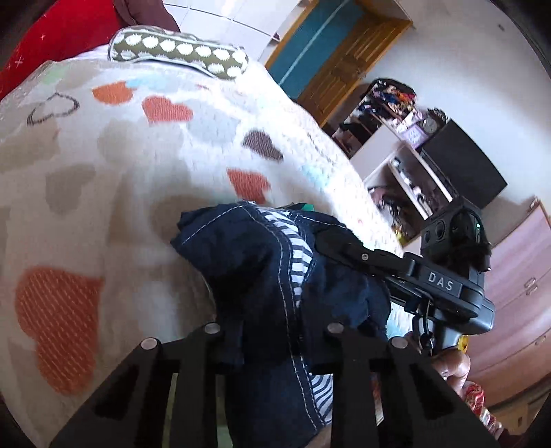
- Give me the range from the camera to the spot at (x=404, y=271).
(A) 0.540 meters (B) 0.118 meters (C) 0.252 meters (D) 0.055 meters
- B
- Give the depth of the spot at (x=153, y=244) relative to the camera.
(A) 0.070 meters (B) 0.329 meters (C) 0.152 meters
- C
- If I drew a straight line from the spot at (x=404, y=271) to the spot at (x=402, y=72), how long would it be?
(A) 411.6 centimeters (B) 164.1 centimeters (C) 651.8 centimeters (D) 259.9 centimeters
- D
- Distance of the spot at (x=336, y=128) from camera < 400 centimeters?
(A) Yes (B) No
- A
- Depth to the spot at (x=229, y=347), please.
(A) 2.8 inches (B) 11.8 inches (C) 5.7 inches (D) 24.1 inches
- A
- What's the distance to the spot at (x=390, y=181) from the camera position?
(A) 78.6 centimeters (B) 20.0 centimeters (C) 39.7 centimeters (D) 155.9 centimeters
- D
